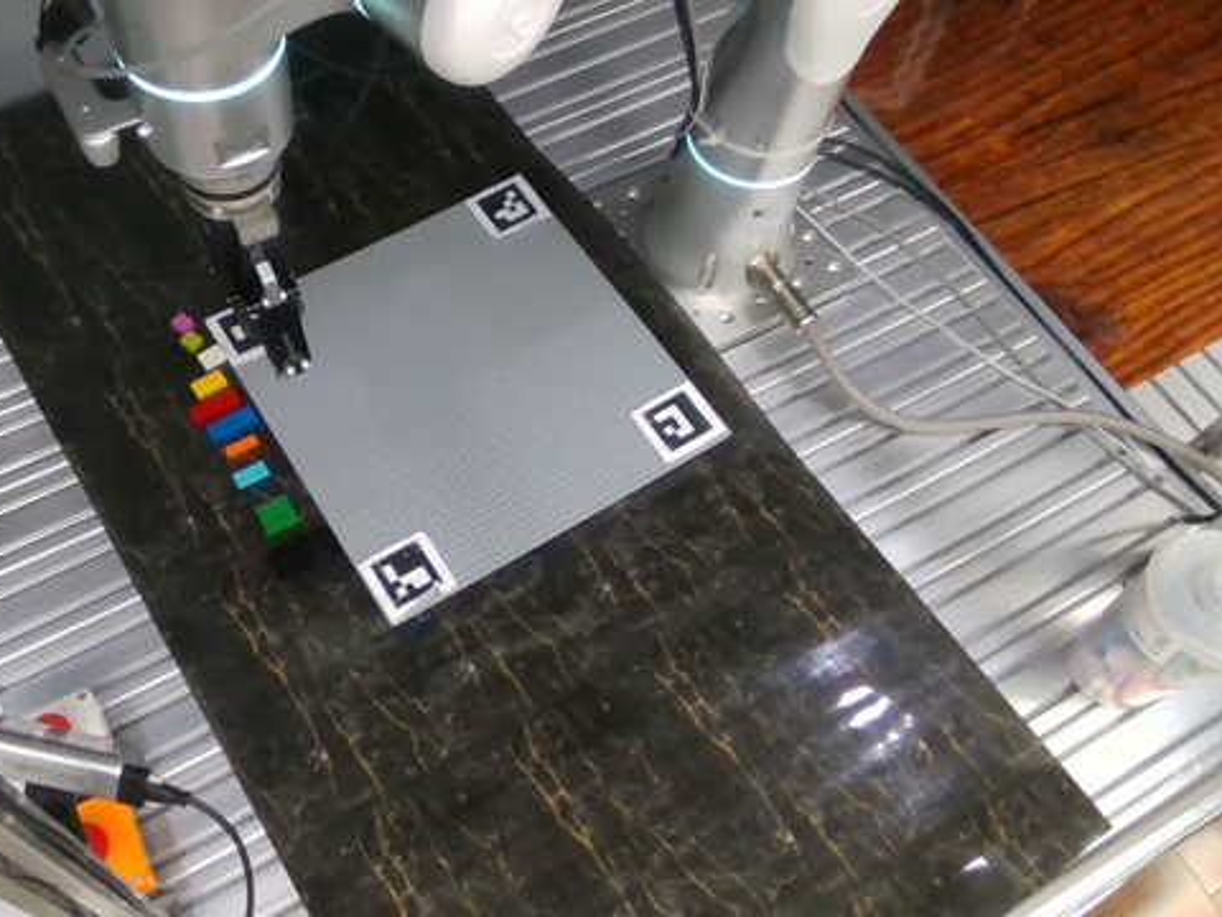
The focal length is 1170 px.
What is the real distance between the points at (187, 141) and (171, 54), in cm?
7.1
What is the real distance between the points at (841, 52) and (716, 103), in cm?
11.8
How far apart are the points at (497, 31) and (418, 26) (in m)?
0.042
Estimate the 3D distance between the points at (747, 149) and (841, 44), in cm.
13.1
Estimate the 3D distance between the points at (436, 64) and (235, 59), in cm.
11.6
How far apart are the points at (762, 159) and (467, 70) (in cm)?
49.1
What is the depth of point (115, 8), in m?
0.636
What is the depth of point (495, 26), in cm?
62.5
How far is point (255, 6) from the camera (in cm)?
64.5
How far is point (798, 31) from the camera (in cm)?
91.1
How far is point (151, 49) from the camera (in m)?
0.649
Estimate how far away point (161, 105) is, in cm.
69.8
